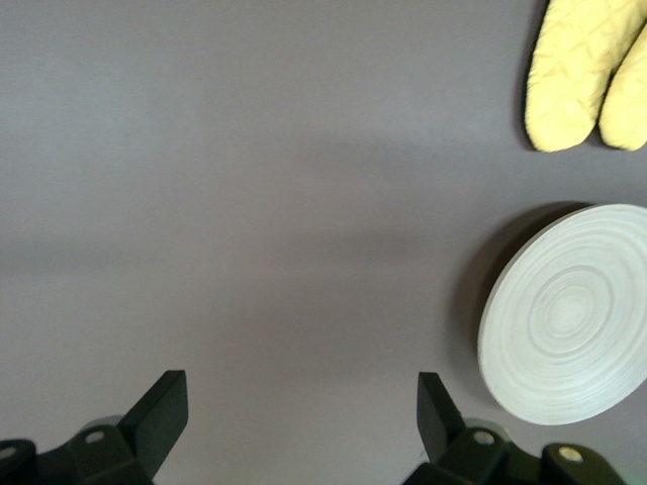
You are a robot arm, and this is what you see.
The depth of the point at (436,246) is 45.8 cm.
From the lens, the point at (20,113) is about 33.4 cm away.
The point at (330,91) appears at a camera distance of 38.5 cm.
The point at (424,123) has a depth from the camera of 41.5 cm.
The depth of the point at (235,104) is 36.9 cm.
The estimated distance from the point at (362,181) to the point at (20,113) is 31.5 cm.
The point at (512,364) has a depth from the camera of 49.6 cm.
The point at (362,181) has a depth from the camera of 41.7 cm.
